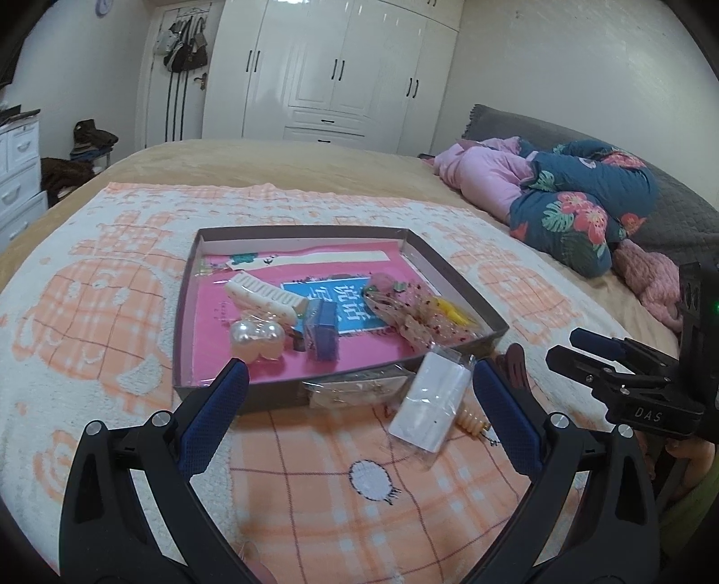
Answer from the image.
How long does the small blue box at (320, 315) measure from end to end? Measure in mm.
I'd guess 52 millimeters.
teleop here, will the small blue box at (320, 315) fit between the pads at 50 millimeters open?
Yep.
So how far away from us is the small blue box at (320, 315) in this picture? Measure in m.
The camera is 0.211 meters from the small blue box at (320, 315).
